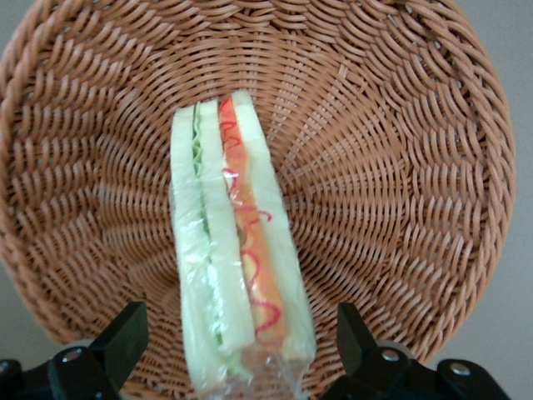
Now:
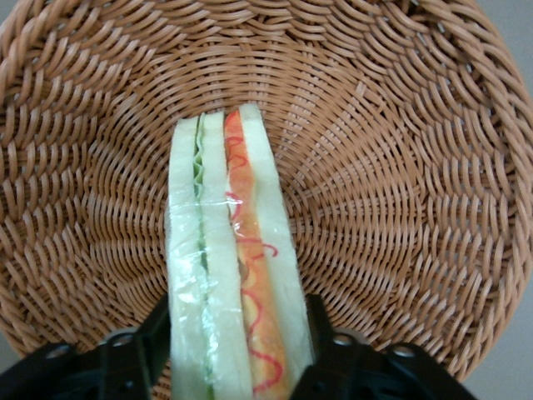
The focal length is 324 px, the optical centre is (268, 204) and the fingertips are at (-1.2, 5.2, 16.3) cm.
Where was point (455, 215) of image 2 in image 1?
[437, 184]
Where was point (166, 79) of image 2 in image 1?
[163, 73]
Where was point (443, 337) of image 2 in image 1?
[432, 298]
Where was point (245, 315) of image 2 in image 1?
[245, 270]
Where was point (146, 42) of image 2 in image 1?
[143, 40]
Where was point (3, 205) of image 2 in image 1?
[23, 195]
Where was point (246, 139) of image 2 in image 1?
[239, 122]
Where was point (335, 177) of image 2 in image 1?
[323, 155]
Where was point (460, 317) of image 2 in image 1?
[446, 278]
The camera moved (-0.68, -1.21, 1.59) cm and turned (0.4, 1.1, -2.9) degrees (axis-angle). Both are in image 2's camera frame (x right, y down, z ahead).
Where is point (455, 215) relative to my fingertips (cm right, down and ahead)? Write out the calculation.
In image 1: (437, 184)
Lens distortion: small
Corrected for the turn = (437, 184) rotated by (-0.4, -1.1, 2.9) degrees = (430, 195)
Disparity in x = 430 - 455 = -25 px
Pixels from centre = 430 - 268 = 162 px
Depth = (focal length · move right - pixels from centre · move ahead) / disparity = (324 · (-0.68) - 162 · 1.59) / (-25) = (-220.32 - 257.58) / (-25) = -477.9 / (-25) = 19.1 cm
Right of the camera = (x - centre x) · depth / focal length = (455 - 268) · 19.1 / 324 = 11.0 cm
Down from the camera = (y - centre y) · depth / focal length = (215 - 204) · 19.1 / 324 = 0.6 cm
From the fingertips = (right, down, depth) - fingertips = (11.0, 0.6, 19.1) - (-1.2, 5.2, 16.3) = (12.2, -4.6, 2.8) cm
Would the fingertips close on that exact spot? no
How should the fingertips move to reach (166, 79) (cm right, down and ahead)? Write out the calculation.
In image 1: (163, 73)
Lens distortion: small
Corrected for the turn = (163, 73) rotated by (-0.4, -1.1, 2.9) degrees = (163, 70)
Disparity in y = 70 - 79 = -9 px, too small to triangulate
Depth by eye ≈ 18.7 cm
Right of the camera = (x - centre x) · depth / focal length = (166 - 268) · 18.7 / 324 = -5.9 cm
Down from the camera = (y - centre y) · depth / focal length = (79 - 204) · 18.7 / 324 = -7.2 cm
From the fingertips = (right, down, depth) - fingertips = (-5.9, -7.2, 18.7) - (-1.2, 5.2, 16.3) = (-4.7, -12.4, 2.4) cm
Would the fingertips close on that exact spot? no
